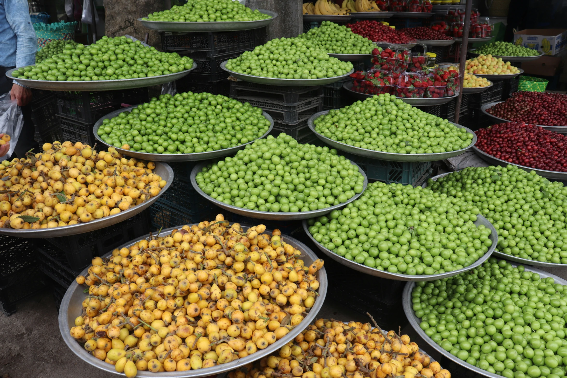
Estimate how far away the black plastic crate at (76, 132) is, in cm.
358.6
